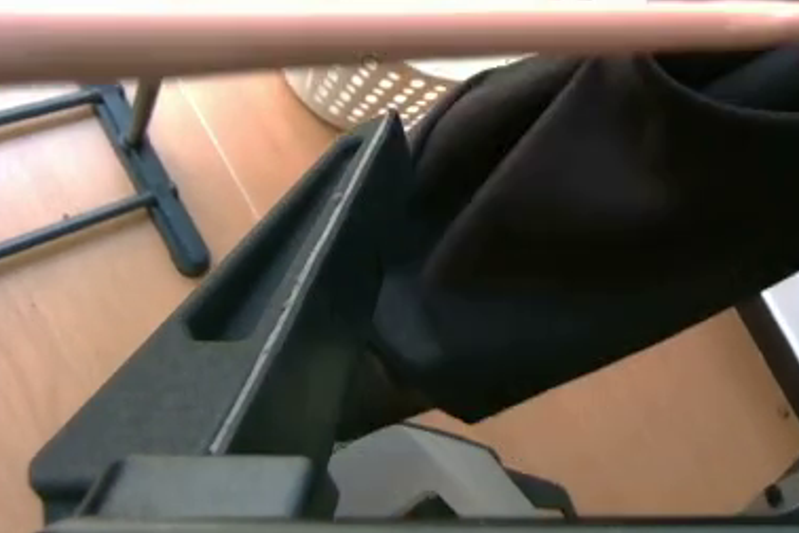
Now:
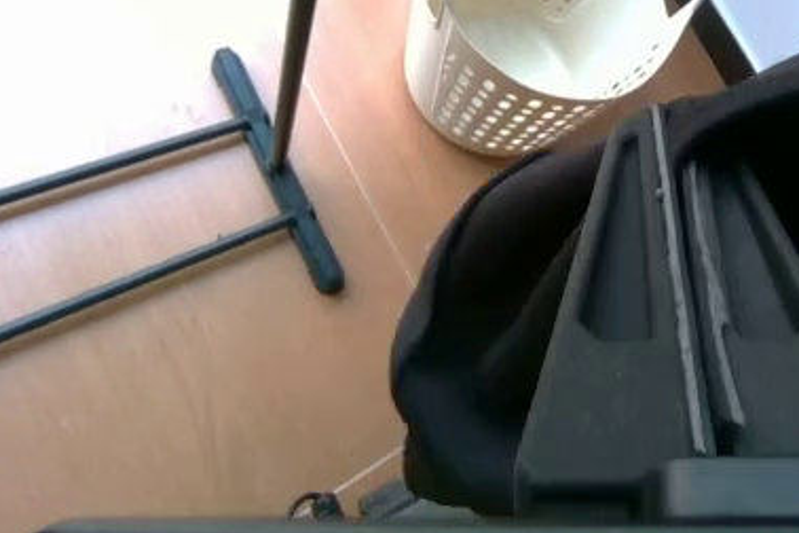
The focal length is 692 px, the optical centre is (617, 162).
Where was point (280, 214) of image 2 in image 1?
[137, 194]
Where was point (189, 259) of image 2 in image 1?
[29, 241]
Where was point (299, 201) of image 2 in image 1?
[159, 180]
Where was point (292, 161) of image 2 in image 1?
[152, 139]
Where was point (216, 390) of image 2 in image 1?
[63, 380]
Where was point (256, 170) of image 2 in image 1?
[109, 146]
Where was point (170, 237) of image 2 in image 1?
[4, 218]
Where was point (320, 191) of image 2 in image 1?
[183, 170]
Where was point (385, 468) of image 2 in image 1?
hidden
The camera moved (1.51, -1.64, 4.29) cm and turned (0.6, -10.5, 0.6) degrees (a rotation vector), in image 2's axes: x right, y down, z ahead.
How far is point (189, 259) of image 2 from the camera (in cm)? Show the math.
In image 1: (29, 241)
Lens distortion: too large to triangulate
Estimated depth ≈ 93.8 cm
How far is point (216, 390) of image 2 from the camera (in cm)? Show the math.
In image 1: (63, 380)
Lens distortion: too large to triangulate
Estimated depth ≈ 90.2 cm
